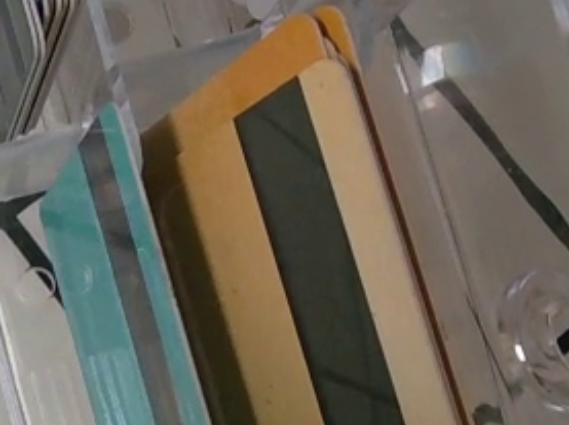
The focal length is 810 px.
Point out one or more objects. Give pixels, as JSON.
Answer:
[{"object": "credit card", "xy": [138, 387]}]

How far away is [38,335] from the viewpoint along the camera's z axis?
0.536ft

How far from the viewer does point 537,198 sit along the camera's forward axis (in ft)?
0.629

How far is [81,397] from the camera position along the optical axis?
0.162 meters

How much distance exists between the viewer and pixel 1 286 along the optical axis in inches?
6.48

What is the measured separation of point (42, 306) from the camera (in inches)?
6.51
